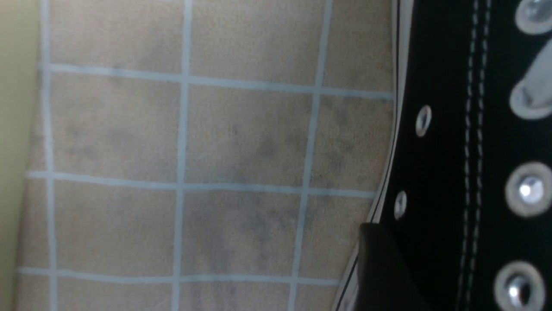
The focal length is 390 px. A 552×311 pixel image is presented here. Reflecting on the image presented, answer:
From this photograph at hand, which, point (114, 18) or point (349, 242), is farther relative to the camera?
point (349, 242)

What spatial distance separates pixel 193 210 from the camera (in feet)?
0.530

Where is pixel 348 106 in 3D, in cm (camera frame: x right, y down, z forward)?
(2.5, -2.2, 15.5)

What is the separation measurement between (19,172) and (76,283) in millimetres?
52

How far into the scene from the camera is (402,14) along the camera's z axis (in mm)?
145

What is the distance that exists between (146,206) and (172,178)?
16 millimetres

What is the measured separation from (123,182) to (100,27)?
0.193 feet

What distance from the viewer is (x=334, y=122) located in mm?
156

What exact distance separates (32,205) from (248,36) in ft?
0.356

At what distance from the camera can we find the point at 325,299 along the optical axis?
176 mm

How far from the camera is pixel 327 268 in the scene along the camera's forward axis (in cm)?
17.2

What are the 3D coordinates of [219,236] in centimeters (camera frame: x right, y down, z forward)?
(-2.7, 3.1, 16.5)

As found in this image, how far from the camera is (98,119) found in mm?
150

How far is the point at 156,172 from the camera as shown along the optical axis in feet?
0.514

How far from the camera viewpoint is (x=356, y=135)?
6.22 inches

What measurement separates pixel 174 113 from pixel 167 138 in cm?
1.0

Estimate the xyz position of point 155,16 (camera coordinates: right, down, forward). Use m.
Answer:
(-0.047, -0.053, 0.143)

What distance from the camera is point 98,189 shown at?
6.17 inches
